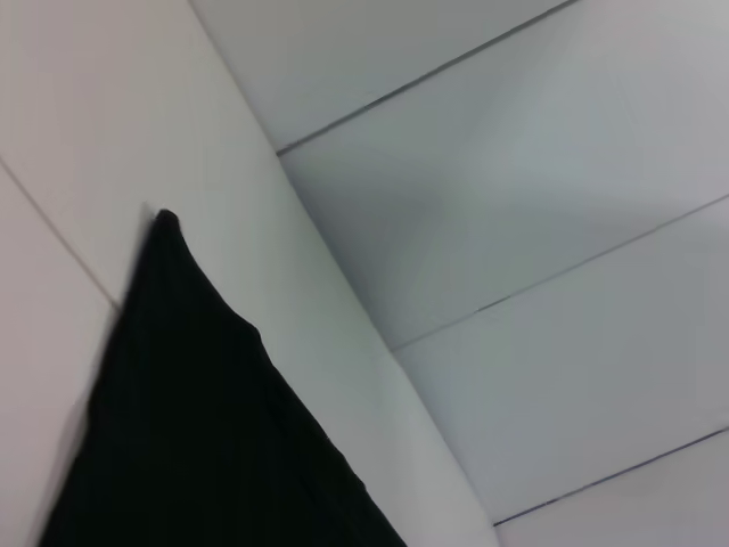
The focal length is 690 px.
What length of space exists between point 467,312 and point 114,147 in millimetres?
704

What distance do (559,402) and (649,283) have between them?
229mm

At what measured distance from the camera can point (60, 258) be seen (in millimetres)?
306

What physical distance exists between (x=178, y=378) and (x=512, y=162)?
0.697 m

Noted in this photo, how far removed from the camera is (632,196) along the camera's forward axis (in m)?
0.976

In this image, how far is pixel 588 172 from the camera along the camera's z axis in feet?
3.132

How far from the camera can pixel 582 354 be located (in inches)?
42.03

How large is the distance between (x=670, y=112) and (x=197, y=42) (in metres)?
0.613

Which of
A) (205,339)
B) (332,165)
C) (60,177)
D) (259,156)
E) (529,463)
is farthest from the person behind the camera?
(529,463)

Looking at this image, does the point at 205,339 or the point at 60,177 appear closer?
the point at 60,177

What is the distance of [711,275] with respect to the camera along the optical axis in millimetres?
1028

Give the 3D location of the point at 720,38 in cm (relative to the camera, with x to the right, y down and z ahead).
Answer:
(46.4, -30.6, 89.1)

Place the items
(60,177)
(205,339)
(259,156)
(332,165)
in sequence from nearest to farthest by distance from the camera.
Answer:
1. (60,177)
2. (205,339)
3. (259,156)
4. (332,165)

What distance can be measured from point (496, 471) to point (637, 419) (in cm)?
23.7

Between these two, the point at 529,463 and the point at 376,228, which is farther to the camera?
the point at 529,463

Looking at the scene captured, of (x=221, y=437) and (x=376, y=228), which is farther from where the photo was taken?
(x=376, y=228)

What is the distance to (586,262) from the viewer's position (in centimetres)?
101.6

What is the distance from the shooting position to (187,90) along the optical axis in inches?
24.68

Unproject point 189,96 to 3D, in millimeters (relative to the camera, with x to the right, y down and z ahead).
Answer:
(-148, -162, 621)

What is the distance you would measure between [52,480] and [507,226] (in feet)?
2.678

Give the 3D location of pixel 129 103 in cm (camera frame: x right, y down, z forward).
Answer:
(-15.3, -11.8, 47.1)

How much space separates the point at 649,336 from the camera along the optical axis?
1.059 m

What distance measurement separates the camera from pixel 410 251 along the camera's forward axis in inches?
38.57
